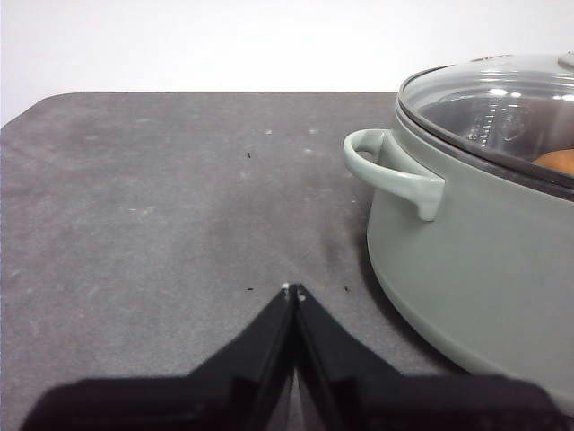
The distance of the lid @ [502, 100] from the point at [180, 331] is about 0.294 meters.
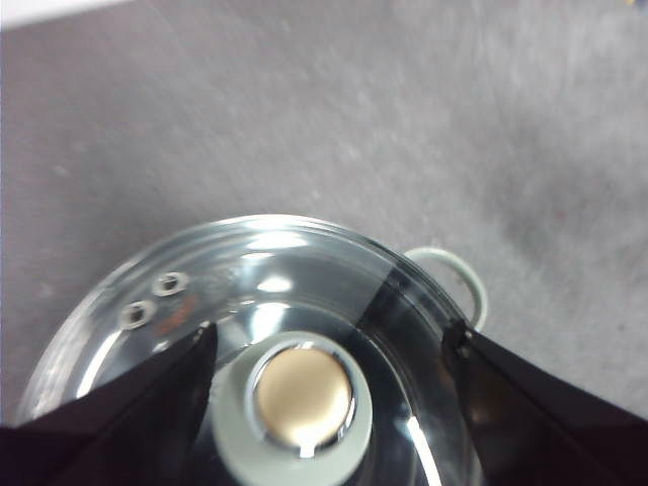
The distance of the point at [548, 448] from the point at [447, 118] is about 0.518 meters.
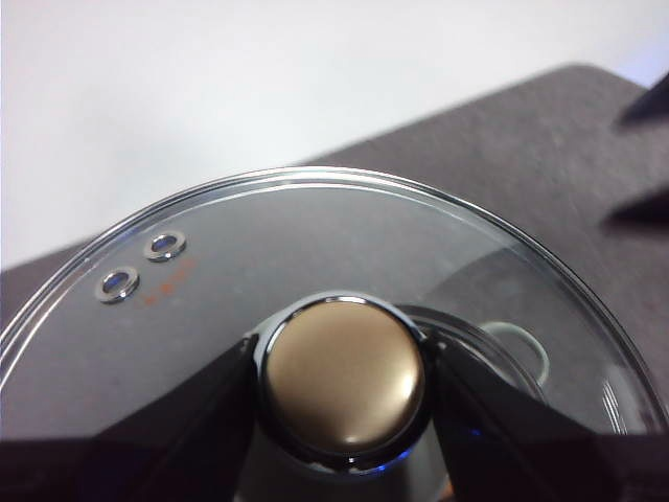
The distance of the point at [186, 150] from the knob @ [343, 383] is about 0.696 meters.
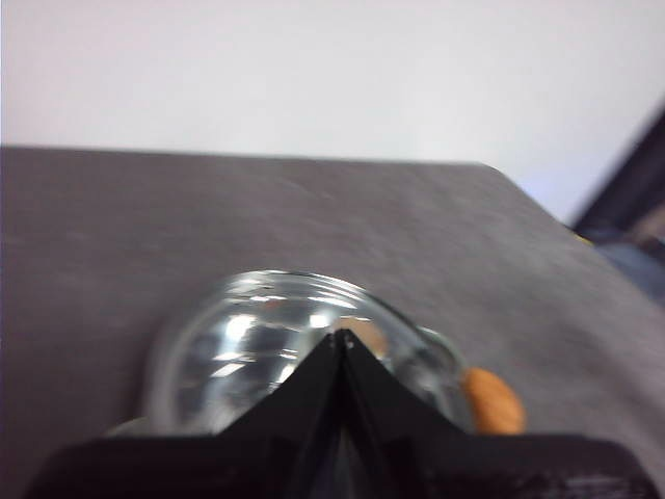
The distance of the potato @ [493, 402] from the point at [574, 209] is about 1.335 meters.
